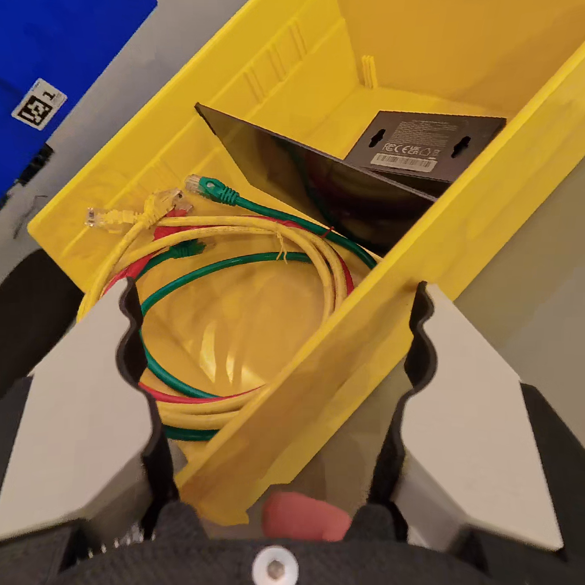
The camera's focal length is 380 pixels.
(1) 3.7 inches: is pixel (76, 210) farther than that from the camera?
Options: Yes | No
Solution: Yes
(2) How much distance separates the camera from pixel (384, 1)?
Options: 22 inches | 10 inches | 46 inches
Solution: 10 inches
(3) I'm trying to figure out if pixel (530, 255) or pixel (3, 484) is closer to the camera. Which?
Options: pixel (530, 255) | pixel (3, 484)
Solution: pixel (3, 484)
(4) How far is pixel (433, 216) away from pixel (530, 255)?
Options: 2 inches | 5 inches
Solution: 5 inches
(5) How much further from the lens than pixel (500, 493) is pixel (433, 216)? A rough figure will do.
Solution: 2 inches
(6) Report the depth value at pixel (576, 346).
Options: 14 inches | 7 inches
Solution: 7 inches
(7) Estimate the distance that separates pixel (500, 493) and pixel (3, 484).
Options: 7 inches | 3 inches
Solution: 3 inches
